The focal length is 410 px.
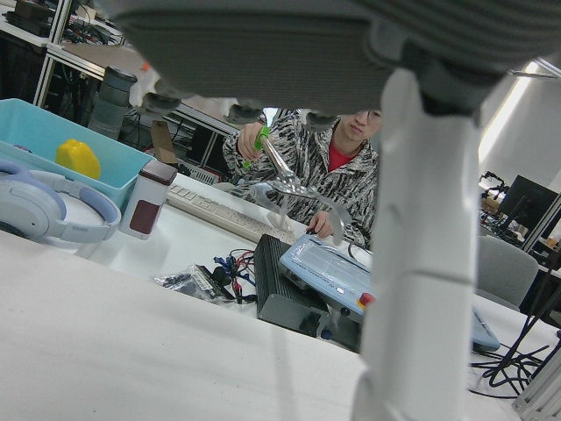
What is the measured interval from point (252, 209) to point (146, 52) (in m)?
1.097

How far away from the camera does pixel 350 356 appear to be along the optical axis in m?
0.593

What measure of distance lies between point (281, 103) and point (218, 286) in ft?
2.211

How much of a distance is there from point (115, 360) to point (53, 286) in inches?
4.80

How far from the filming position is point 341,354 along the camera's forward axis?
0.588 meters

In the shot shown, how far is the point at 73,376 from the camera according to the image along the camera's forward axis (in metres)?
0.369

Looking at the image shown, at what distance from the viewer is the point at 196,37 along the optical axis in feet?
0.271

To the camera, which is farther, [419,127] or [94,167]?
[94,167]

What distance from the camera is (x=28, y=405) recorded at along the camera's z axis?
1.079 ft

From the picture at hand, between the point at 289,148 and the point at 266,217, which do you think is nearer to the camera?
the point at 266,217

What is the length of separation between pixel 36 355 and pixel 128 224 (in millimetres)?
413

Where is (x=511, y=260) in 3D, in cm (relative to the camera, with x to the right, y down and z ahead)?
(102.6, 23.3, 181.0)

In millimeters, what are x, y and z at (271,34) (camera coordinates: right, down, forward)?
(-2, -35, 81)

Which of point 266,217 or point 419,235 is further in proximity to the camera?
point 266,217

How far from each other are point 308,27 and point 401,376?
2.72 inches

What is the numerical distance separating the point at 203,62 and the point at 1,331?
1.333ft

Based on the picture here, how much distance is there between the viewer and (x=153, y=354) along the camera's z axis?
17.10 inches

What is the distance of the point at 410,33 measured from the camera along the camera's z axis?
67 mm

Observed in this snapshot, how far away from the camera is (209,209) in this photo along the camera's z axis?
0.997 meters

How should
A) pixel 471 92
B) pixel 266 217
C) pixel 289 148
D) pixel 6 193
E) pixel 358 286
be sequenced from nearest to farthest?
pixel 471 92, pixel 6 193, pixel 358 286, pixel 266 217, pixel 289 148

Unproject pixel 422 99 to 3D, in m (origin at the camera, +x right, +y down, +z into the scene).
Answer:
(0.026, -0.020, 0.075)

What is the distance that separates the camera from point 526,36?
2.48 inches

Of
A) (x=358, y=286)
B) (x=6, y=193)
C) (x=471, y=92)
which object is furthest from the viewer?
(x=358, y=286)
